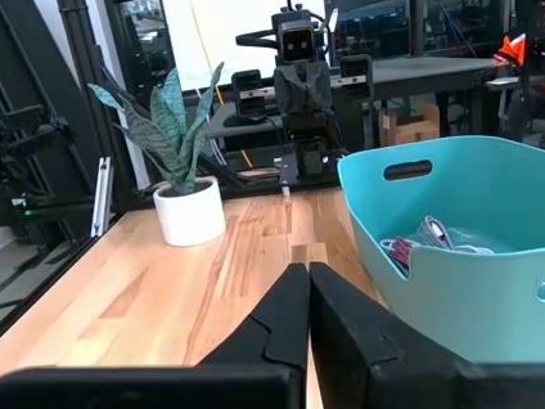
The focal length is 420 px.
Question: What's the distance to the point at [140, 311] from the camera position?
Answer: 17.7 inches

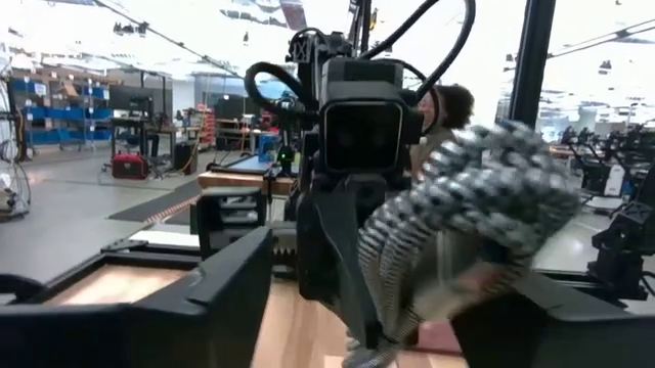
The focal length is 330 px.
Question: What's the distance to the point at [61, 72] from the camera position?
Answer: 185.3 inches

